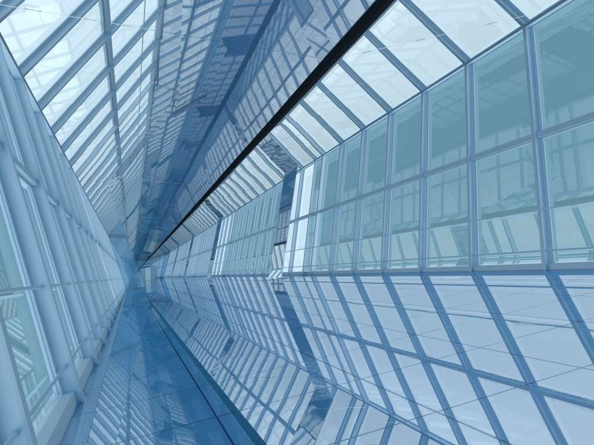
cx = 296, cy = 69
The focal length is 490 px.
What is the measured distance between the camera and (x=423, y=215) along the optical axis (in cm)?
1215

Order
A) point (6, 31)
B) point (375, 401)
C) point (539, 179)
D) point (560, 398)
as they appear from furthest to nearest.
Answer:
point (539, 179) > point (6, 31) > point (375, 401) > point (560, 398)

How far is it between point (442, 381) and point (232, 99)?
266 inches

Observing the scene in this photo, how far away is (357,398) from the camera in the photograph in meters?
2.99

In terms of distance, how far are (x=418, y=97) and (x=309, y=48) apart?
298 inches

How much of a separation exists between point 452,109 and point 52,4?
41.7 metres

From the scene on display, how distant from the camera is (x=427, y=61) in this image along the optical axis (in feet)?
32.9

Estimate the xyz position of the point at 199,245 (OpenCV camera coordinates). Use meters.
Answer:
(-10.68, 19.33, 53.97)

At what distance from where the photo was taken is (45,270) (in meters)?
4.30

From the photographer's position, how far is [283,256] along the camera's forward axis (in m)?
19.1

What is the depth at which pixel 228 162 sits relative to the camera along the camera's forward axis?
14299 millimetres

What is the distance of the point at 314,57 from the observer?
7.47m

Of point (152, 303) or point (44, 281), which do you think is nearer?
point (44, 281)

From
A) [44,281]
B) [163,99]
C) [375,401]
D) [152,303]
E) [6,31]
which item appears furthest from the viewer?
[152,303]

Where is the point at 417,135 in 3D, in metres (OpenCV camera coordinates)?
(10.16, 5.55, 41.48)

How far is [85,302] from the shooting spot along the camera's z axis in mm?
7691

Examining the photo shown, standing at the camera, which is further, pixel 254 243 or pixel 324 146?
pixel 254 243

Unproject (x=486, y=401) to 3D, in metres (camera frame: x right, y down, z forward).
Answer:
(1.01, 1.77, 2.61)

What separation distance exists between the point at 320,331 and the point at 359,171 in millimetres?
10990

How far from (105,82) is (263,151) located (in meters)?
6.10

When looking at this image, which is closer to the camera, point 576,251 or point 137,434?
point 137,434

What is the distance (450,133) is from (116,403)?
136ft

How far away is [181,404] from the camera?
3.49 m
